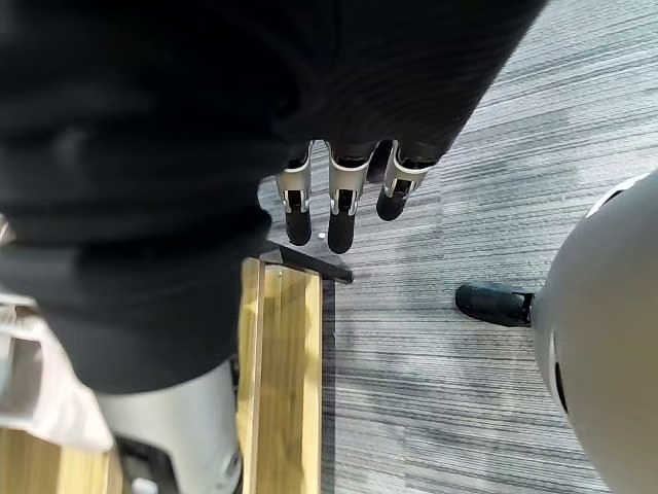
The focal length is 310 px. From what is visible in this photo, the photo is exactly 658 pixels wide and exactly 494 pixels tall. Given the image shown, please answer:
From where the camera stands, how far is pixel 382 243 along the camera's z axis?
641 millimetres

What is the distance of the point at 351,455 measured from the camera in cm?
61.1

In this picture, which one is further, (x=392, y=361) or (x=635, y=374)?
(x=392, y=361)

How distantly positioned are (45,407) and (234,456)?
11.41 inches

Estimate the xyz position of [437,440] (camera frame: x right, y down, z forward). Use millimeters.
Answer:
(203, 313, 540)

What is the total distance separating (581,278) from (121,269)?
8.67 inches

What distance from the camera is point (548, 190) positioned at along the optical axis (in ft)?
1.689

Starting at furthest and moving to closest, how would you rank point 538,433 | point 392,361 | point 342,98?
point 392,361, point 538,433, point 342,98

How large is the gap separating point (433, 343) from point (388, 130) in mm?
558

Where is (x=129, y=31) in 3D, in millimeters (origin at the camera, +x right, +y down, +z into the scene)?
(-20, -24, 32)

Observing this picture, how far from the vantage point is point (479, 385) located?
0.522 meters

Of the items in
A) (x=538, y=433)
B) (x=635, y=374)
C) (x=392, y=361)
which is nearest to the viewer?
(x=635, y=374)

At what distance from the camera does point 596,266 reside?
16.5 centimetres

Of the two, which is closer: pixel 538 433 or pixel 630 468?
pixel 630 468

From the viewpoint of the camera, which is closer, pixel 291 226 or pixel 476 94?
pixel 476 94

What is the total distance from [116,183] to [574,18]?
2.630 ft

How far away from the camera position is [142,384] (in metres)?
0.058

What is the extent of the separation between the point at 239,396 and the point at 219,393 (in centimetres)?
38.2

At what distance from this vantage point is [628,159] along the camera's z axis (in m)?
0.471

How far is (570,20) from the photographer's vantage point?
0.536 meters

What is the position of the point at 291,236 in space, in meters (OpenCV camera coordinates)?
(-0.016, -0.013, 0.170)

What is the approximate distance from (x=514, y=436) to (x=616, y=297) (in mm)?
458

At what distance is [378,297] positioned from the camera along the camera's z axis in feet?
2.061
